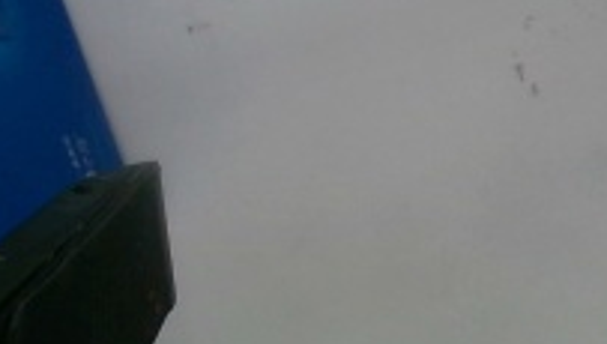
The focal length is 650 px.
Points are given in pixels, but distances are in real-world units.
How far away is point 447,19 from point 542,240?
105 millimetres

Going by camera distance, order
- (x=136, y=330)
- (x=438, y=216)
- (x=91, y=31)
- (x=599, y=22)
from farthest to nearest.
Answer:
(x=91, y=31)
(x=438, y=216)
(x=599, y=22)
(x=136, y=330)

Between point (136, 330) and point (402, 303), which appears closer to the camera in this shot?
point (136, 330)

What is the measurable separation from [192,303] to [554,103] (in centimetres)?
18.8

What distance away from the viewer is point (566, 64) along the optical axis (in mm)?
260

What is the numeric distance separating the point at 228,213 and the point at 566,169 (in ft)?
0.50

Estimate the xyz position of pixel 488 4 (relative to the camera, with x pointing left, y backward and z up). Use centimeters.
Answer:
(-7.8, -26.3, 7.0)

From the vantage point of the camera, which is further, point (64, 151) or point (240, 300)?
point (240, 300)

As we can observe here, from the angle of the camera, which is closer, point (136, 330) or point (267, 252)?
point (136, 330)

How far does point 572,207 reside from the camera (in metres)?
0.27

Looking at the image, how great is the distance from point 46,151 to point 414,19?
15.5cm

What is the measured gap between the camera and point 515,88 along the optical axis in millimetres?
267

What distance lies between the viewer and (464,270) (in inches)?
11.21

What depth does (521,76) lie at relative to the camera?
265mm

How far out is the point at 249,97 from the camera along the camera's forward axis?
0.29 m

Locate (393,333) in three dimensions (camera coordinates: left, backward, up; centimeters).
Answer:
(-4.2, -29.7, -7.4)

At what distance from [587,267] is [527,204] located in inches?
1.52

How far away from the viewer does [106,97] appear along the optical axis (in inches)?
12.09

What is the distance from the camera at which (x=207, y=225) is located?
307 millimetres

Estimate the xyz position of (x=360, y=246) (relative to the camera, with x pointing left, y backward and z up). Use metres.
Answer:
(-0.026, -0.293, -0.033)

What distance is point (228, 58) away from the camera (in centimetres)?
29.2

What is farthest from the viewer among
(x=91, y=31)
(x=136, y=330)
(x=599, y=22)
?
(x=91, y=31)

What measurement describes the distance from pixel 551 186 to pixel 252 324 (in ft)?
0.49
